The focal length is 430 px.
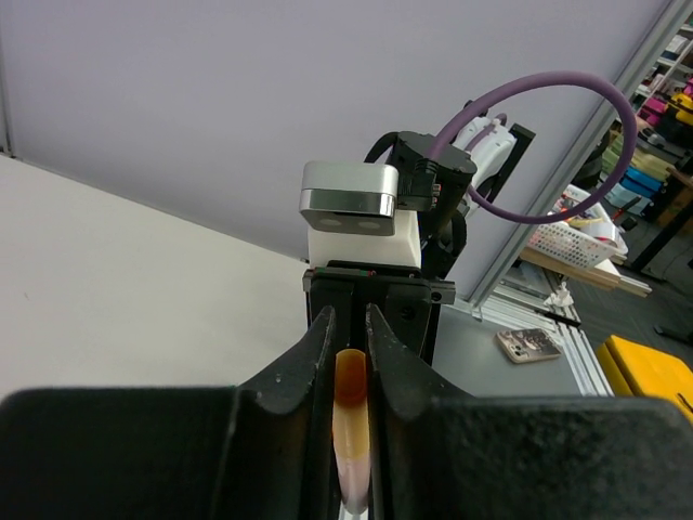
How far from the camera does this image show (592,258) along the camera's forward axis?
103.2 cm

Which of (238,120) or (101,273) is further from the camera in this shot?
(238,120)

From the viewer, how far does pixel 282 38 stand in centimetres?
68.0

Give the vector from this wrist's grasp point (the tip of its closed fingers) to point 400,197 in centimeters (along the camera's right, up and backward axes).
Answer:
(2.2, 4.6, -3.6)

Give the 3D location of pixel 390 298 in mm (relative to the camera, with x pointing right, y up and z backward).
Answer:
(18, -17, -200)

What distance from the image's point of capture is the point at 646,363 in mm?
1769

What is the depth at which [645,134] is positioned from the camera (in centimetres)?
457.0

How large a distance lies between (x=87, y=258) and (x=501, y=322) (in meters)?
0.79

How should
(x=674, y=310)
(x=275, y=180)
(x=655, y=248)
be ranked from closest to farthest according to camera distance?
(x=275, y=180) < (x=674, y=310) < (x=655, y=248)

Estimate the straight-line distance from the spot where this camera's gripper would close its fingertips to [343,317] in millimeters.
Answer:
59

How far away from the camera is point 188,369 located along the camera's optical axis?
0.57 m

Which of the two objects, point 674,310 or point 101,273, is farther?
point 674,310

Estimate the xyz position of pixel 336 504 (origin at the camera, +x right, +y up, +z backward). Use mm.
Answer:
(-7, -109, -189)

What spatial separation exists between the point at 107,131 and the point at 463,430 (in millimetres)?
937

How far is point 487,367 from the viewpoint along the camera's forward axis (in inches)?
30.88

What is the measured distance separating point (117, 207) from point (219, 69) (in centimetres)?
31.3

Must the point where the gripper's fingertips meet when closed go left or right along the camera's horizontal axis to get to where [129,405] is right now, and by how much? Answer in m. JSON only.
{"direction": "left", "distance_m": 0.017}

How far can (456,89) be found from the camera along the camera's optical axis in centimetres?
69.7

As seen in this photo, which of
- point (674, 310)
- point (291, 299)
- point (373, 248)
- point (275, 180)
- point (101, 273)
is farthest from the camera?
point (674, 310)

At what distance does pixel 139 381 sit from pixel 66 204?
1.312ft

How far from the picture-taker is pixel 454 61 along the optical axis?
26.49 inches

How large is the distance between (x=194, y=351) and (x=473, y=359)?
0.49 meters

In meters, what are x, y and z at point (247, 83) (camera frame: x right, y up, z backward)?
(-0.180, 0.305, -0.725)

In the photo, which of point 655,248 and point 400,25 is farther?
point 655,248

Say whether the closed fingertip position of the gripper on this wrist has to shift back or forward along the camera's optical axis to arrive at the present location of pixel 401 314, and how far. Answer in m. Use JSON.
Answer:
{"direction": "forward", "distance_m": 0.053}

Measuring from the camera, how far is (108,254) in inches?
26.88

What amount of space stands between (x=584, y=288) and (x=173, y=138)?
3.08 m
